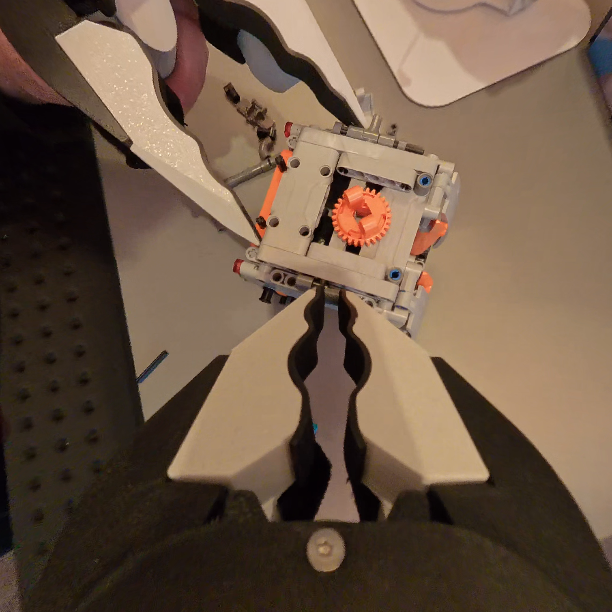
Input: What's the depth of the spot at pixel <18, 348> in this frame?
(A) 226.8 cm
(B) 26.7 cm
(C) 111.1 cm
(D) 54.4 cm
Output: B
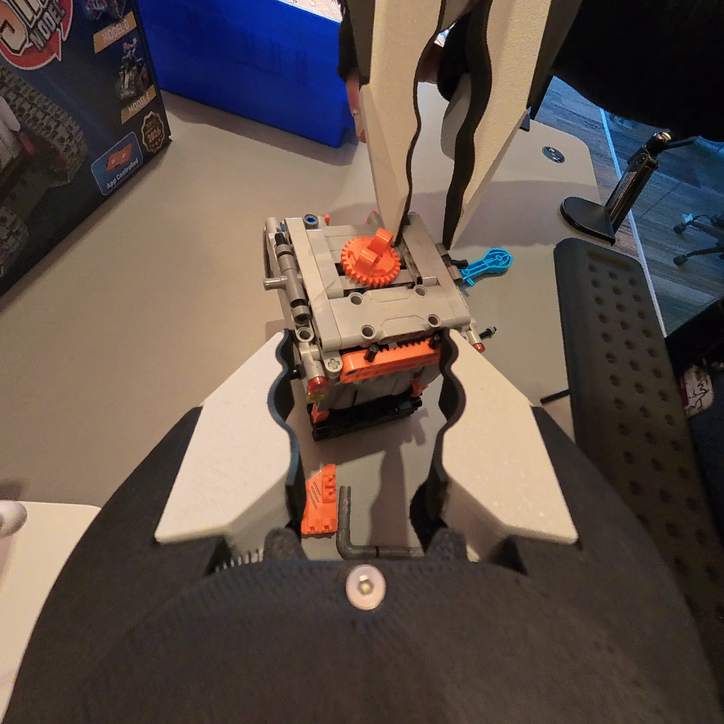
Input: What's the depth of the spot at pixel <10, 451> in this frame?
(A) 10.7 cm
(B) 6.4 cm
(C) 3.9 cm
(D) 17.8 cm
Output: D
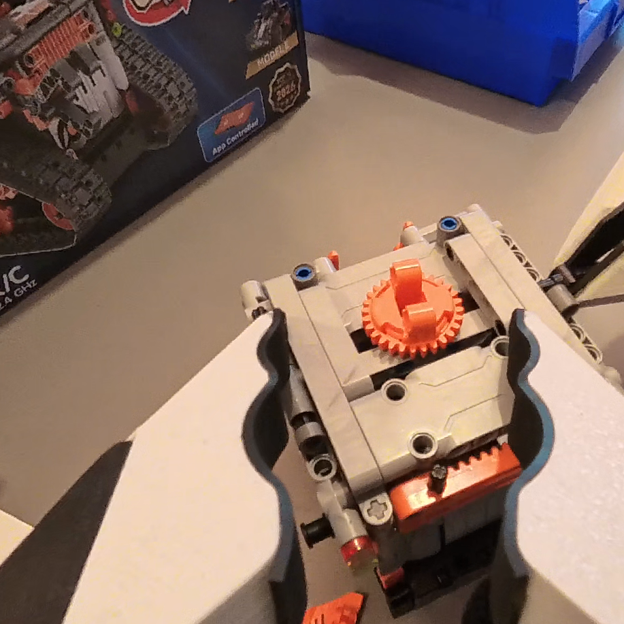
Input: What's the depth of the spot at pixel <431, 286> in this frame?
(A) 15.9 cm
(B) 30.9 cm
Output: A
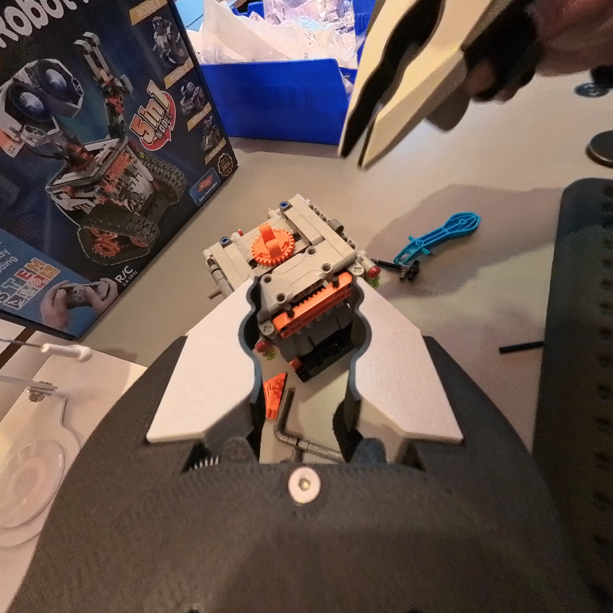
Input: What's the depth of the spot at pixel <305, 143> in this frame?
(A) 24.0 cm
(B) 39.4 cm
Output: B
